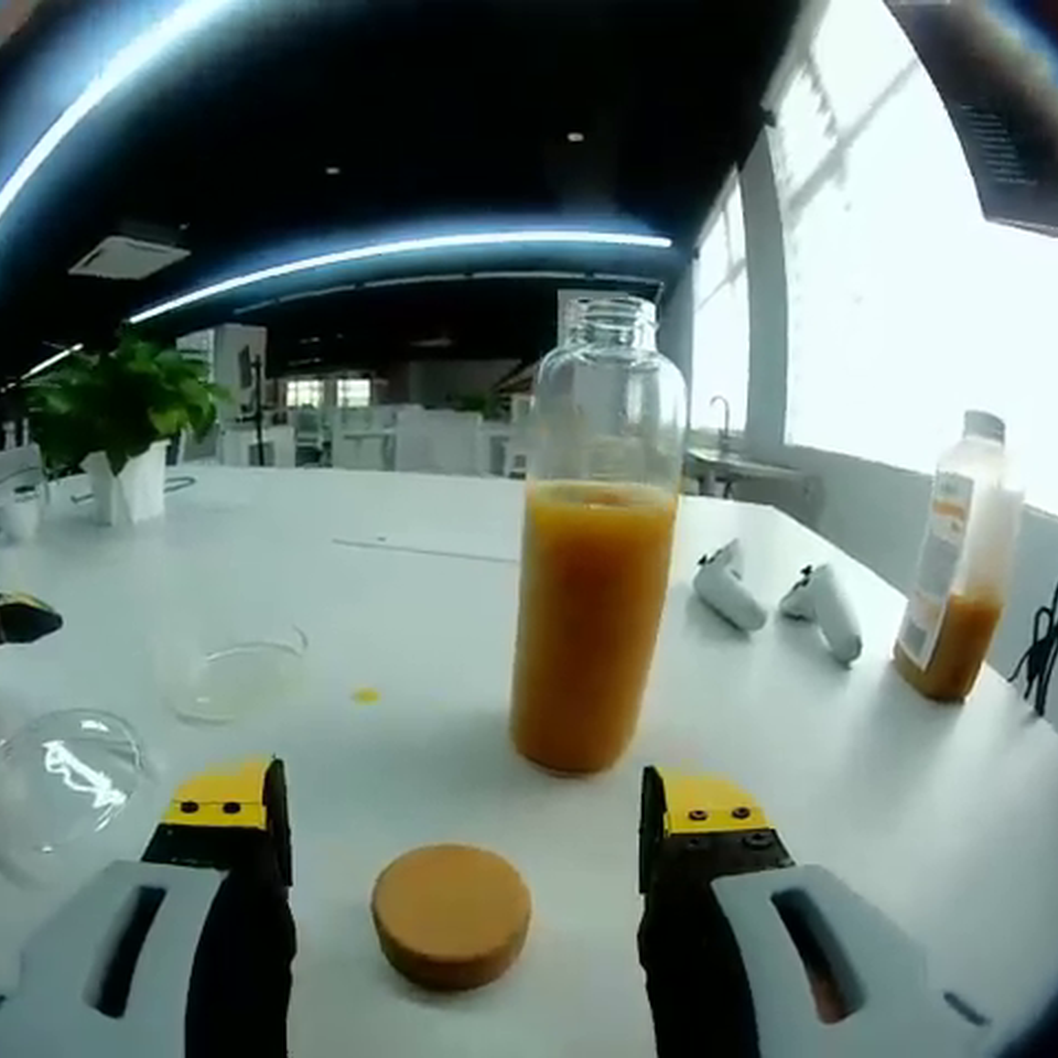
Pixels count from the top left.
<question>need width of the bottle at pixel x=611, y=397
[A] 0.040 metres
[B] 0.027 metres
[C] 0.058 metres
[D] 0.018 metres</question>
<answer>C</answer>
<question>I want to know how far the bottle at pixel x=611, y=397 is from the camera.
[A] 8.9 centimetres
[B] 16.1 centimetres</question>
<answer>B</answer>
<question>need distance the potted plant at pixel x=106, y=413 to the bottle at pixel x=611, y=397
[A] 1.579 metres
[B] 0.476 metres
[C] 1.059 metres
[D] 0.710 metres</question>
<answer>D</answer>
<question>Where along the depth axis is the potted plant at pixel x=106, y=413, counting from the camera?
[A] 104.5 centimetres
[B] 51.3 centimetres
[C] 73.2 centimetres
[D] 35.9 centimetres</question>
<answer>B</answer>
